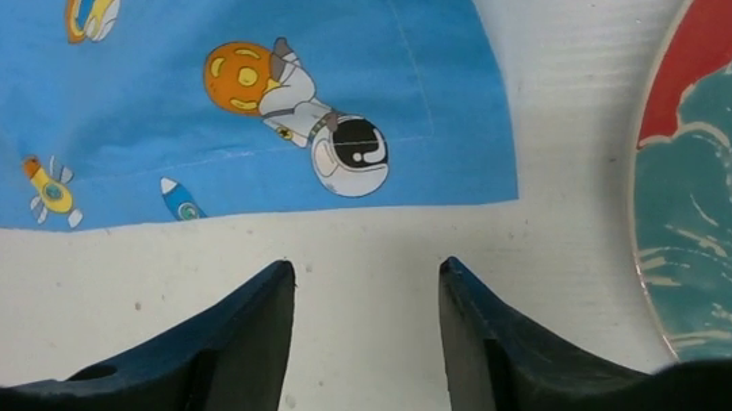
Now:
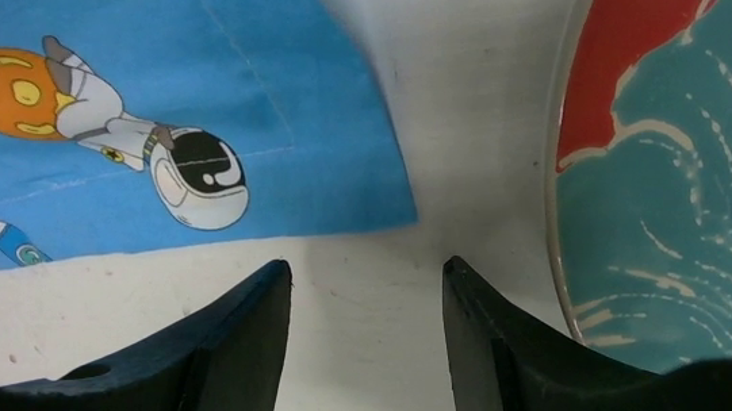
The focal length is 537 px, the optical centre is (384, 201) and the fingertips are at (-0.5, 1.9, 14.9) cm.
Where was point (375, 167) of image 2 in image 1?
[492, 155]
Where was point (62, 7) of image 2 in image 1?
[301, 18]
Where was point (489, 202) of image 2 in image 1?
[574, 186]
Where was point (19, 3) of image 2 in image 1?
[275, 13]
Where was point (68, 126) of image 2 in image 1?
[267, 104]
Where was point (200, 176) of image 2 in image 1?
[351, 154]
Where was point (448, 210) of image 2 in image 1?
[542, 190]
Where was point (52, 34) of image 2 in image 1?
[284, 36]
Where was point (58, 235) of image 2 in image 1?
[217, 196]
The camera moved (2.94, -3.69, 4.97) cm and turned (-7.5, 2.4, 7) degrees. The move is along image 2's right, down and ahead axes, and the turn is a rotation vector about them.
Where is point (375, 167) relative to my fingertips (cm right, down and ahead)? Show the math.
Match in image 1: (492, 155)
Lens distortion: small
Without the rotation = (492, 155) rotated by (7.5, -2.4, -7) degrees = (460, 72)
Parallax in y = 72 − 167 = -95 px
Pixels from centre = 72 − 201 = -129 px
Depth = (focal length × move down − pixels from centre × move ahead) / parallax = (537 × (-3.69) − (-129) × 4.97) / (-95) = (-1981.53 − (-641.13)) / (-95) = -1340.4 / (-95) = 14.1 cm
Right of the camera = (x − centre x) × depth / focal length = (375 − 384) × 14.1 / 537 = -0.2 cm
Down from the camera = (y − centre y) × depth / focal length = (167 − 201) × 14.1 / 537 = -0.9 cm
Offset = (right, down, depth) − fingertips = (-0.2, -0.9, 14.1) − (-0.5, 1.9, 14.9) = (0.3, -2.8, -0.8) cm
Would the fingertips close on that exact spot? no
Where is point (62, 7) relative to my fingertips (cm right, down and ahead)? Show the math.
Match in image 1: (301, 18)
Lens distortion: small
Without the rotation = (301, 18) rotated by (7.5, -2.4, -7) degrees = (245, -52)
Parallax in x = 245 − 62 = 183 px
Pixels from centre = 245 − 384 = -139 px
Depth = (focal length × move right − pixels from centre × move ahead) / parallax = (537 × 2.94 − (-139) × 4.97) / 183 = (1578.78 − (-690.83)) / 183 = 2269.61 / 183 = 12.4 cm
Right of the camera = (x − centre x) × depth / focal length = (62 − 384) × 12.4 / 537 = -7.4 cm
Down from the camera = (y − centre y) × depth / focal length = (7 − 201) × 12.4 / 537 = -4.5 cm
Offset = (right, down, depth) − fingertips = (-7.4, -4.5, 12.4) − (-0.5, 1.9, 14.9) = (-6.9, -6.4, -2.5) cm
Would the fingertips close on that exact spot? no
